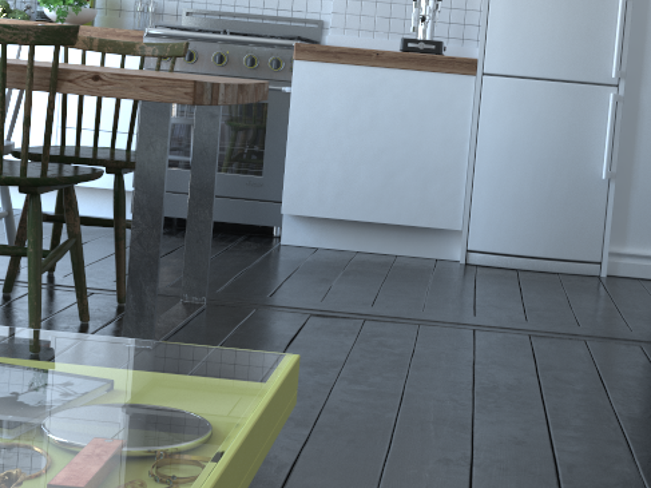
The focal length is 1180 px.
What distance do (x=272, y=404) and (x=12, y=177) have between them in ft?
5.93

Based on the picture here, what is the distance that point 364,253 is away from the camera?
5126mm

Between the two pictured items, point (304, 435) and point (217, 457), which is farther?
point (217, 457)

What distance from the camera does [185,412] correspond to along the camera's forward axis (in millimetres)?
7575

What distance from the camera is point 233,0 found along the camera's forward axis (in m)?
5.85

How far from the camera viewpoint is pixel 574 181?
193 inches

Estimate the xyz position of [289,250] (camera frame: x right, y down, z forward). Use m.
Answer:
(-0.15, 0.03, 5.05)

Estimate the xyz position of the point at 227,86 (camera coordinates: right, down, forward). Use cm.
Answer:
(-27, -44, 327)

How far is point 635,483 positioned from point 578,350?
118 centimetres

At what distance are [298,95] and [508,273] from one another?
3.83ft

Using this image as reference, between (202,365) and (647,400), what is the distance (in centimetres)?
302

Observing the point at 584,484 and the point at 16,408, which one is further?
the point at 16,408

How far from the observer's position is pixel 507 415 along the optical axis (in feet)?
9.13

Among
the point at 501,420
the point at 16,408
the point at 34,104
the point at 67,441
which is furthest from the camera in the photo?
the point at 67,441

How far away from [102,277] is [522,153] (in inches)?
72.1

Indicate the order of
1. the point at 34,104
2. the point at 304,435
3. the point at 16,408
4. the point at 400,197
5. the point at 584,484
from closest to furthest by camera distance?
1. the point at 584,484
2. the point at 304,435
3. the point at 400,197
4. the point at 34,104
5. the point at 16,408

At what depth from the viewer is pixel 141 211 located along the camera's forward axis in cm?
312

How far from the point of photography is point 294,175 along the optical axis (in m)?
5.08

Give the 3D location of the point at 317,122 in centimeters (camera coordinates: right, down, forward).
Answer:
(-3, -52, 503)

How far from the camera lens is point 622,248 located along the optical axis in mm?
4999

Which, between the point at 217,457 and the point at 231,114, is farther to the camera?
the point at 217,457

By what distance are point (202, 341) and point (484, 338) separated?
86 cm

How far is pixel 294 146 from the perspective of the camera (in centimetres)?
506
